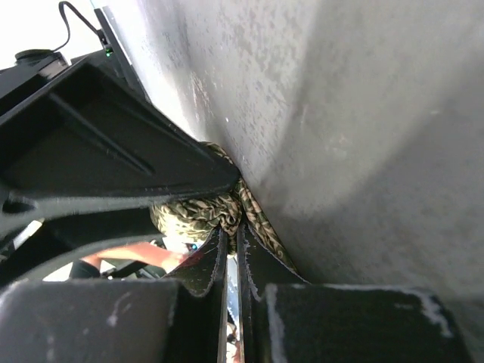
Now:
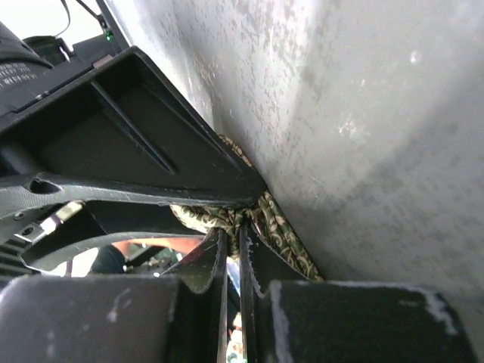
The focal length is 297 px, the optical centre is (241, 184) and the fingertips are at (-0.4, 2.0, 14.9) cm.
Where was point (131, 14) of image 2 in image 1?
[132, 32]
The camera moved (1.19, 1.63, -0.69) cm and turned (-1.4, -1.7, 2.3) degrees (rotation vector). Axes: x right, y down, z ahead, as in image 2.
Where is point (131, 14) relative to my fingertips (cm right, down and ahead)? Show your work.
In image 1: (132, 32)
Lens distortion: small
With the camera's turn undone = (132, 32) rotated by (1.4, 1.7, -2.3) degrees = (134, 29)
Parallax in y = 29 − 14 = 15 px
Pixels from centre = 29 − 184 = -155 px
Depth = (focal length × move down − pixels from centre × move ahead) ÷ parallax = (297 × 1.63 − (-155) × (-0.69)) ÷ 15 = (484.11 − 106.95) ÷ 15 = 377.16 ÷ 15 = 25.1 cm
Right of the camera ≈ -9.5 cm
Down from the camera ≈ -14.5 cm
Offset = (right, down, depth) − fingertips = (-9.5, -14.5, 25.1) − (-0.4, 2.0, 14.9) = (-9.1, -16.5, 10.2) cm
Would closing now pinch that exact spot? no
